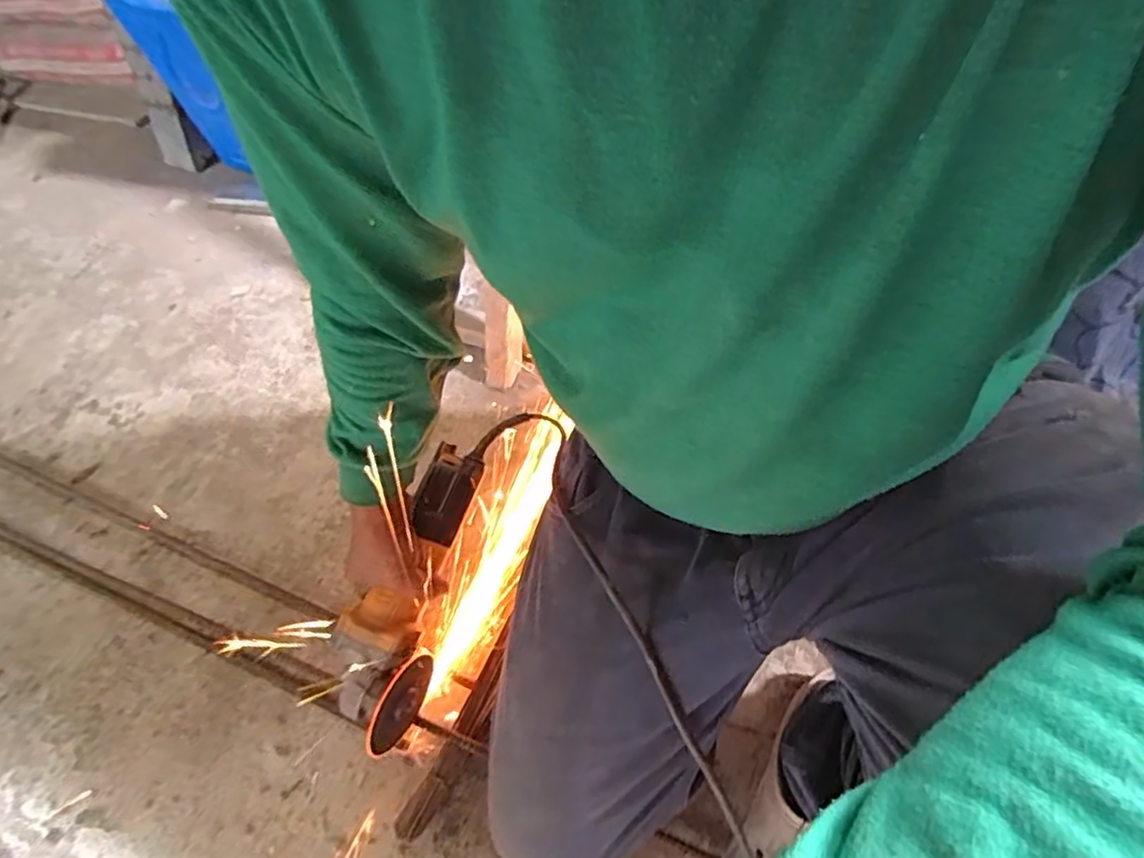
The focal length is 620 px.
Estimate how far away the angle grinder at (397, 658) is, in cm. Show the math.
Opposite edges: (444, 442), (367, 755)
Physical span ≈ 32.0 cm
Apparent span = √((444 − 367)² + (755 − 442)²) = 322 px
Depth = focal length × physical span ÷ apparent span = 620 × 32.0 ÷ 322 = 61.6 cm
